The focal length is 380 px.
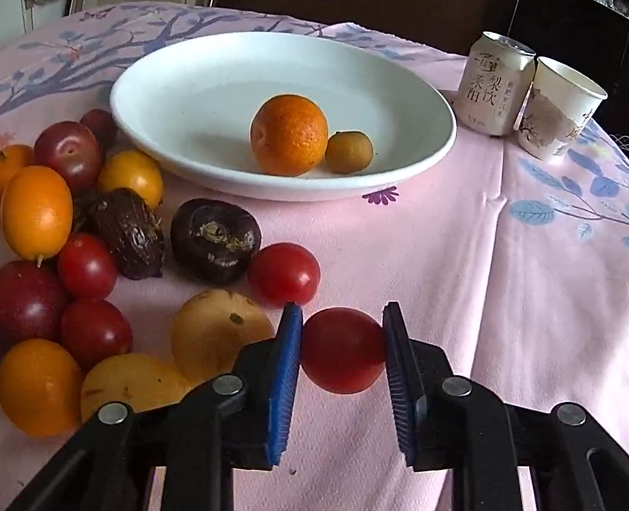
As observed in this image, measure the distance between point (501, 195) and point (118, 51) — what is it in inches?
16.75

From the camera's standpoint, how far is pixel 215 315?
132mm

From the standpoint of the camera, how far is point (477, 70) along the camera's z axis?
29.0cm

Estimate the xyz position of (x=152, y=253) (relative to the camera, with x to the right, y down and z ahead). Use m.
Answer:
(-0.070, 0.000, 0.156)

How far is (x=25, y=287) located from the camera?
0.391 feet

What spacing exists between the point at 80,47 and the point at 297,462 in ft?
1.658

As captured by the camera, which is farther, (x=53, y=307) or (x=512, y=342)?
(x=512, y=342)

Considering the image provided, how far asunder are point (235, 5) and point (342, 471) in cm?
124.0

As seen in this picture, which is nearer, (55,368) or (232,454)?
(232,454)

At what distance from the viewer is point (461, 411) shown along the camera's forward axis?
69mm

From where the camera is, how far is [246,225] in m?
0.178

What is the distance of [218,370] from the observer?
122 mm

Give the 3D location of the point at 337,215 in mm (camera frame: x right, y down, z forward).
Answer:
(13, -23, 220)

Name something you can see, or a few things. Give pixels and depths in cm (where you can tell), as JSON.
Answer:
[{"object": "cherry tomato", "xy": [342, 350], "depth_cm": 11.5}, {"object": "plate", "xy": [403, 167]}]

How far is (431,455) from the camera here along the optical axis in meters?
0.067

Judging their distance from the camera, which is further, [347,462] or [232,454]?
[347,462]

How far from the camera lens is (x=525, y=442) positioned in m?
0.064

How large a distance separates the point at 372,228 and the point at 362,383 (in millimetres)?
113
